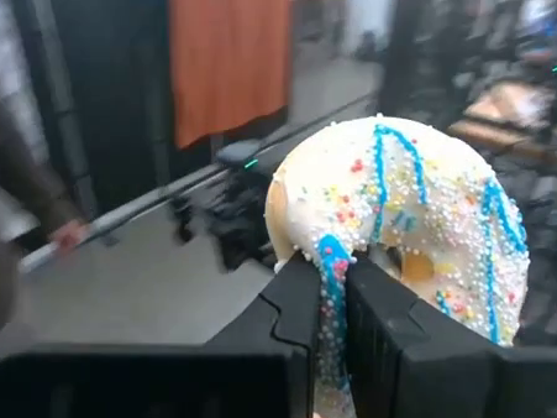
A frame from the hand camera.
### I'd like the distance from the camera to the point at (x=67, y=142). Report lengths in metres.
about 2.11 m

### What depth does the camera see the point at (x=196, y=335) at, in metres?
about 1.83 m

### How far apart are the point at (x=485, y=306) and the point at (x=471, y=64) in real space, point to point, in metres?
about 2.93 m

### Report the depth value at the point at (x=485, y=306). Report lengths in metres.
about 0.11 m

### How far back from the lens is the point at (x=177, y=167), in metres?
about 2.67 m

